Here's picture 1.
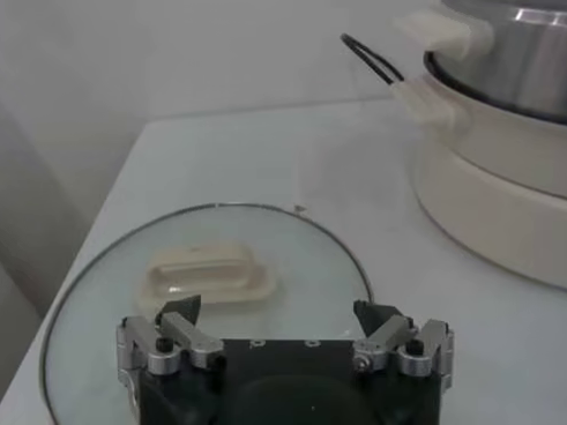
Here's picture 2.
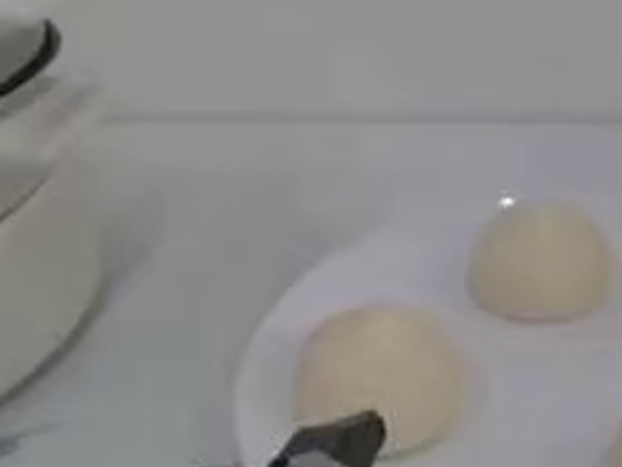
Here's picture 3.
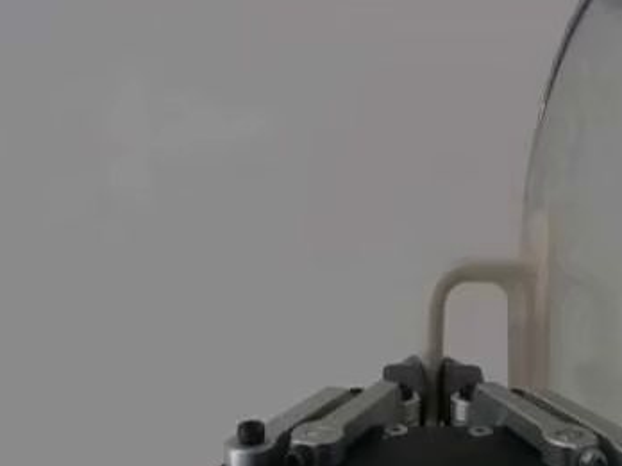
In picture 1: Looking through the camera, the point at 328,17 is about 0.571 m away.
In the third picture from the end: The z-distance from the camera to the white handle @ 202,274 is 0.310 m.
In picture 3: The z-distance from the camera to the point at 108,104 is 0.559 m.
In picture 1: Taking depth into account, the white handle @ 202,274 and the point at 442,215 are 0.246 m apart.
